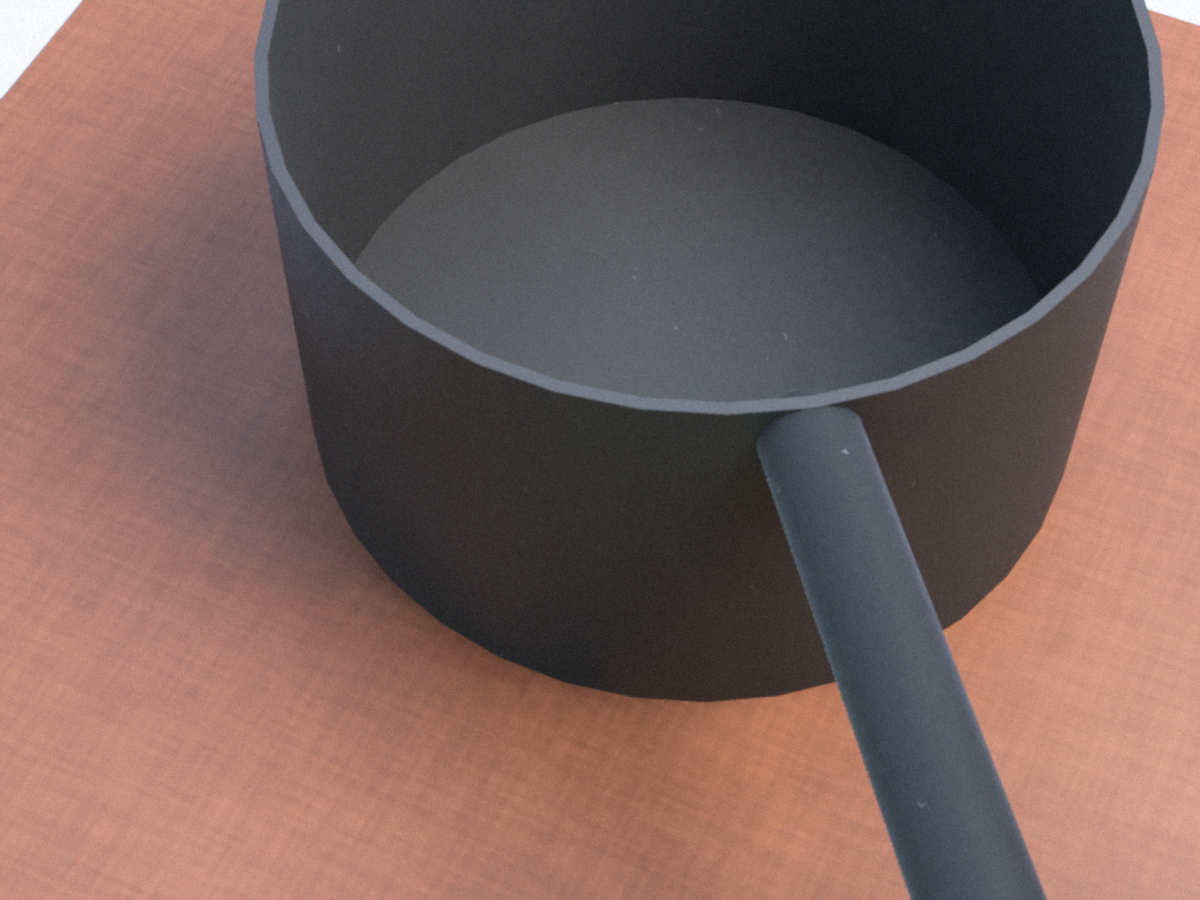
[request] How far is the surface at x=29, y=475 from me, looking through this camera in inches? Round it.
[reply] The surface at x=29, y=475 appears at a camera distance of 26 inches.
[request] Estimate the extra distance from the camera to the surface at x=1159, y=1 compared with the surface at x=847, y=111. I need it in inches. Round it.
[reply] Depth-wise, the surface at x=1159, y=1 exceeds the surface at x=847, y=111 by 46 inches.
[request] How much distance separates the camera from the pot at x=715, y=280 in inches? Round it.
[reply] In camera coordinates, the pot at x=715, y=280 has a depth of 27 inches.
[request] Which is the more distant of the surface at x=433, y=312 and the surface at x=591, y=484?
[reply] In terms of distance to the camera, between the surface at x=433, y=312 and the surface at x=591, y=484 the larger belongs to the surface at x=433, y=312.
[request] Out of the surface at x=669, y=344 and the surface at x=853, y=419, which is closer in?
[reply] Comparing the surface at x=669, y=344 with the surface at x=853, y=419, the nearer to the camera is the surface at x=853, y=419.
